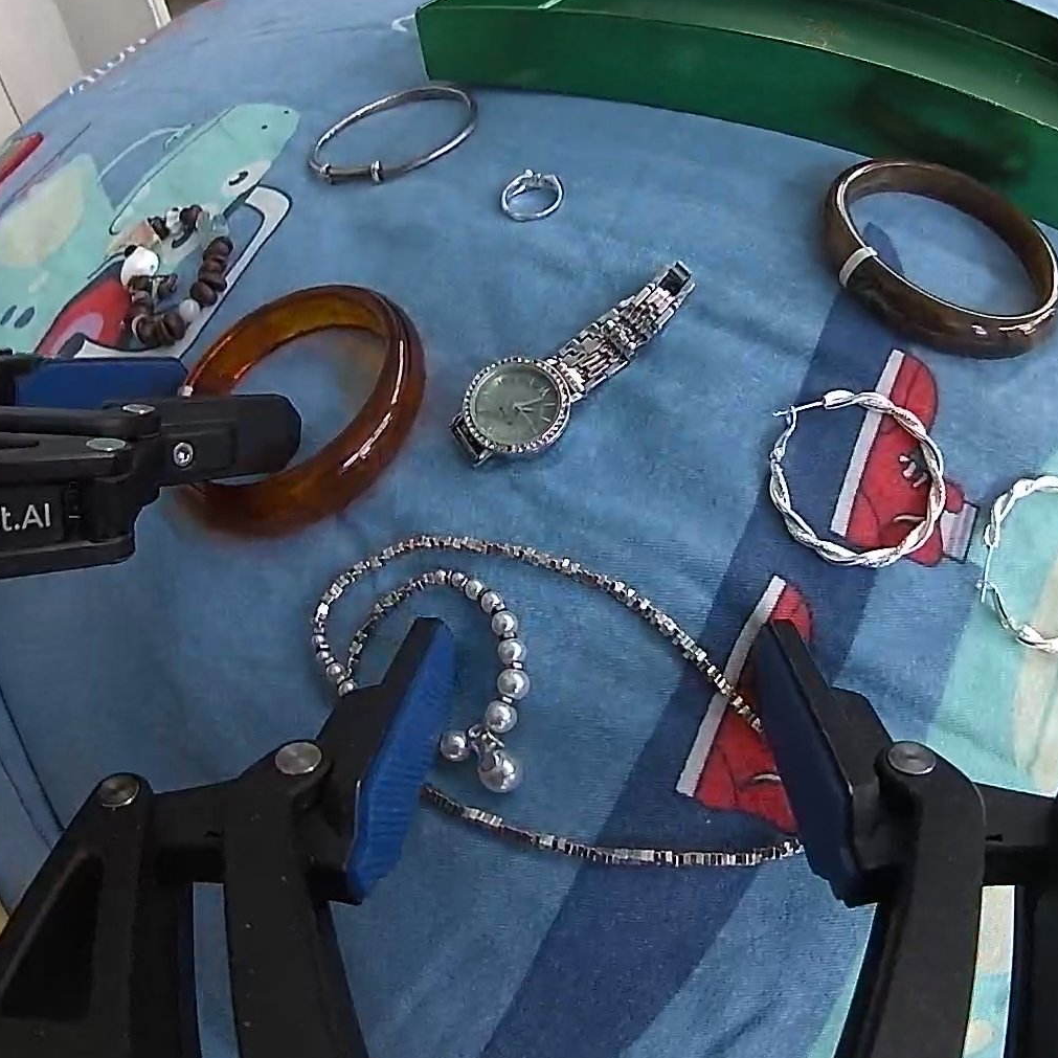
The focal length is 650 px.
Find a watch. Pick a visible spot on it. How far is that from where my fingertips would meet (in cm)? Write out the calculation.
Where the fingertips would meet: pixel (608, 643), depth ≈ 12.9 cm
Watch: pixel (515, 409), depth ≈ 14.0 cm
Forward = object depth - fingertip depth = 14.0 - 12.9 = 1.1 cm
Right of the fingertips ≈ -2.0 cm
Down from the fingertips ≈ -4.9 cm
Total distance = sqrt(forward^2 + right^2 + down^2) = sqrt(1.1^2 + (-2.0)^2 + (-4.9)^2) = 5.4 cm
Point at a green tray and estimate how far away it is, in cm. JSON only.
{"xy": [747, 37], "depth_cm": 17.0}
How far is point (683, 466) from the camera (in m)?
0.133
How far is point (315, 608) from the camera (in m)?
0.122
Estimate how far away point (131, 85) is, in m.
0.369
